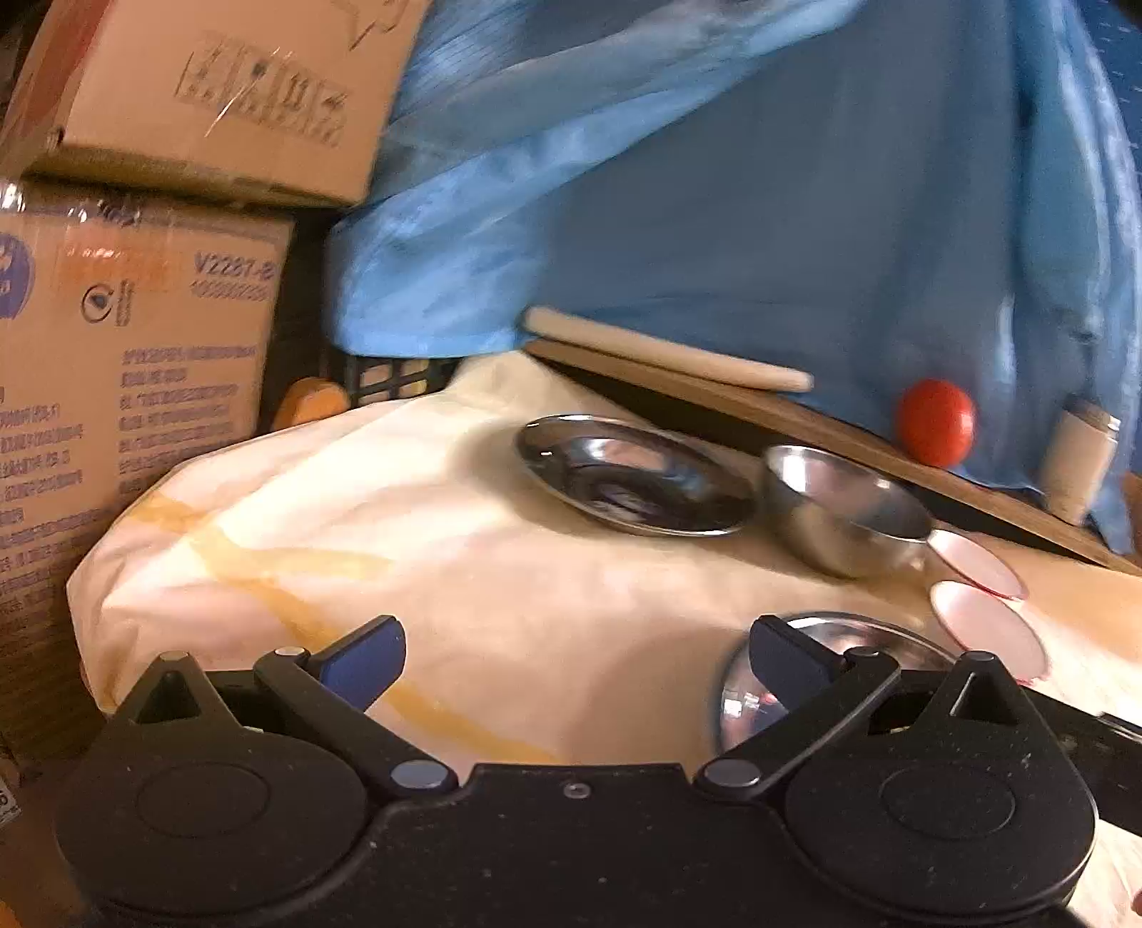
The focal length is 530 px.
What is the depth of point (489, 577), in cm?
22.3
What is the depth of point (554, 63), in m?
0.198
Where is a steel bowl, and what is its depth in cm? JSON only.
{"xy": [636, 478], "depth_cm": 36.3}
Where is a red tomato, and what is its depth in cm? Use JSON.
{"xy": [933, 414], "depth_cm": 33.4}
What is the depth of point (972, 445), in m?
0.378
